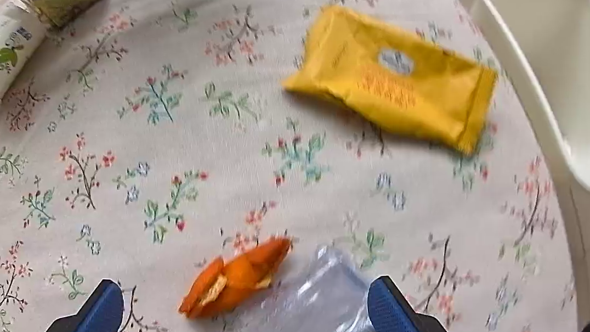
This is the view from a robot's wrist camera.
[request] Would a 14 mm slot accommodate the orange peel at (233, 277) widthwise?
[reply] No
[request] Which of these is closer to the viewer: the floral tablecloth at (164, 137) or the yellow wrapper at (395, 80)?
[reply] The yellow wrapper
[request] Find the distance between the small white cup at (2, 55) and the camera.
[reply] Around 217 mm
